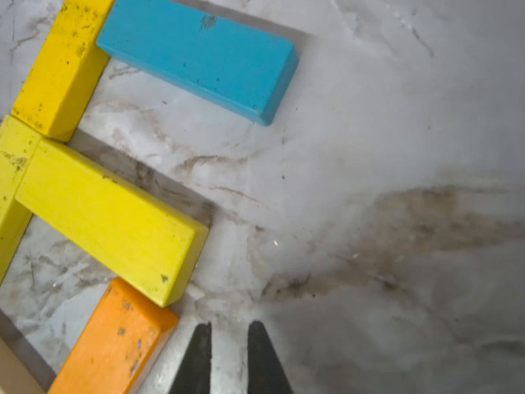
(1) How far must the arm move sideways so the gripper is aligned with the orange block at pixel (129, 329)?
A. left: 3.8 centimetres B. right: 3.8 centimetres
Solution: A.
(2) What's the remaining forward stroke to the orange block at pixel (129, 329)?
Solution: 1.6 centimetres.
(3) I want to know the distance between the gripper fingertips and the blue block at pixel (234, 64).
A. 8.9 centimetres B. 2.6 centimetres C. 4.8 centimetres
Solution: A.
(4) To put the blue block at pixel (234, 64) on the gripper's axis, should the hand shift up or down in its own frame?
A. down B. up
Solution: B.
